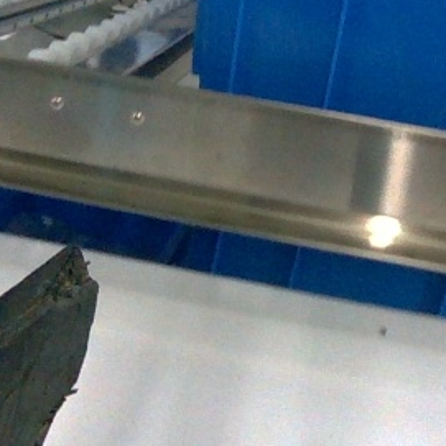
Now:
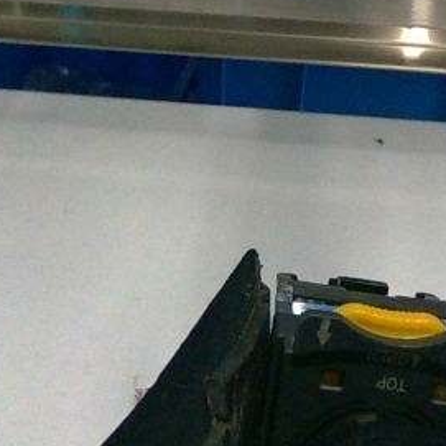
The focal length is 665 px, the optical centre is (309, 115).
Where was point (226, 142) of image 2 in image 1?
[235, 314]
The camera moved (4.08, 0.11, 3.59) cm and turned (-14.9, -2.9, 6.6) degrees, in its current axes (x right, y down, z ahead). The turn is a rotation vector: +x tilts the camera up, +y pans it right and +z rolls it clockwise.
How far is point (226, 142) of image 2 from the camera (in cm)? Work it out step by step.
In image 1: (235, 314)
Lens distortion: small
Without the rotation = (235, 314) rotated by (14.9, 2.9, -6.6) degrees = (284, 140)
Parallax in x = 284 - 226 = 58 px
Pixels from centre = 284 - 309 = -25 px
Depth = (focal length * move right - pixels from centre * move ahead) / parallax = (665 * 4.08 - (-25) * 3.59) / 58 = (2713.2 - (-89.75)) / 58 = 2802.95 / 58 = 48.3 cm
